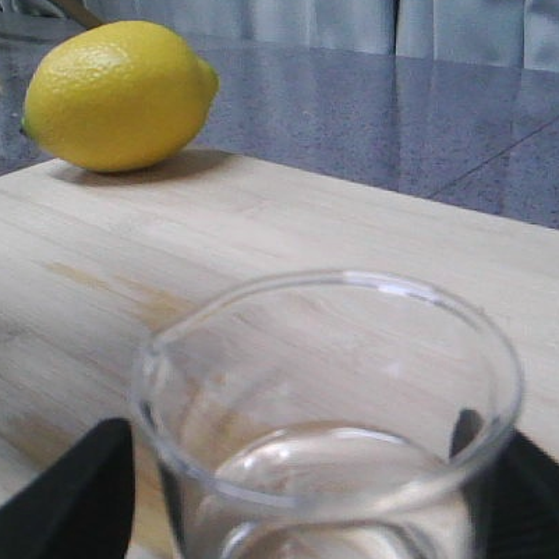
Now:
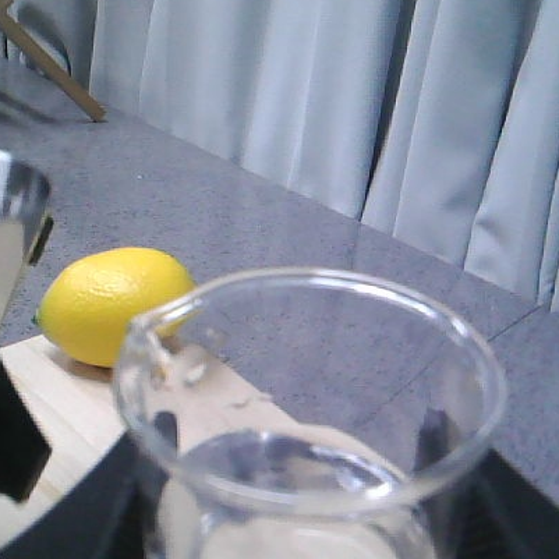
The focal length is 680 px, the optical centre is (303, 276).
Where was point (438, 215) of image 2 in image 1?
[481, 15]
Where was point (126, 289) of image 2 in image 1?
[112, 57]
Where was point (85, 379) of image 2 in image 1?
[99, 186]
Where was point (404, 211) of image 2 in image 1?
[442, 24]
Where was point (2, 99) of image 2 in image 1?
[3, 37]
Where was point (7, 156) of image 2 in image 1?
moved
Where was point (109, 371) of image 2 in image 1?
[121, 176]
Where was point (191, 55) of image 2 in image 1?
out of view
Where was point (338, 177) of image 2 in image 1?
[360, 14]
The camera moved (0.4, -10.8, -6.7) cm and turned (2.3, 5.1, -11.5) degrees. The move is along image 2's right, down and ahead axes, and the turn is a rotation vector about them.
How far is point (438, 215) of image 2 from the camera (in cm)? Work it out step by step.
Match in image 1: (481, 15)
Lens distortion: small
With the camera's turn undone = (481, 15) rotated by (-2.3, -5.1, 11.5) degrees = (460, 84)
Shift in y = 84 - 215 = -131 px
Pixels from centre = 84 - 276 = -192 px
Depth = (focal length * move down - pixels from centre * move ahead) / shift = (680 * (-10.8) - (-192) * (-6.7)) / (-131) = (-7344 - 1286.4) / (-131) = -8630.4 / (-131) = 65.9 cm
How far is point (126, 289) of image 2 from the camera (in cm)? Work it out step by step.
Match in image 1: (112, 57)
Lens distortion: small
With the camera's turn undone = (112, 57) rotated by (-2.3, -5.1, 11.5) degrees = (94, 41)
Shift in y = 41 - 289 = -248 px
Pixels from centre = 41 - 276 = -235 px
Depth = (focal length * move down - pixels from centre * move ahead) / shift = (680 * (-10.8) - (-235) * (-6.7)) / (-248) = (-7344 - 1574.5) / (-248) = -8918.5 / (-248) = 36.0 cm
